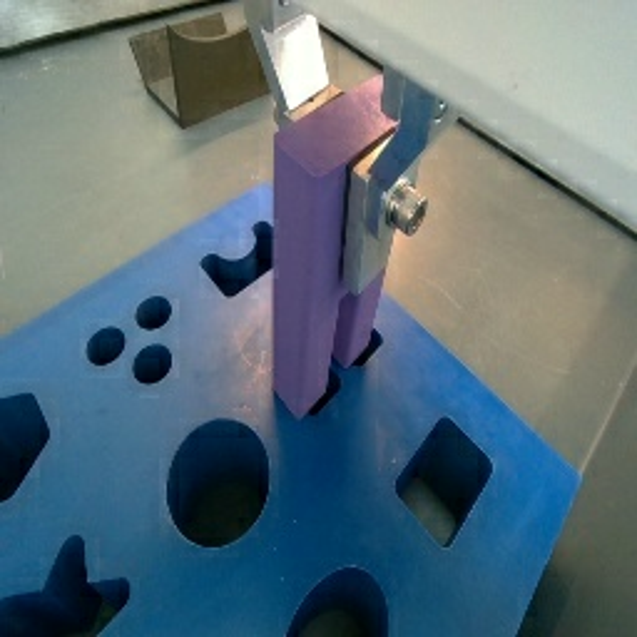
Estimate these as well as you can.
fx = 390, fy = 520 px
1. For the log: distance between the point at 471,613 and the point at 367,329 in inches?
3.8
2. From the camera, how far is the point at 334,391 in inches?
8.0
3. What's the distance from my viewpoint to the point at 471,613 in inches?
5.7
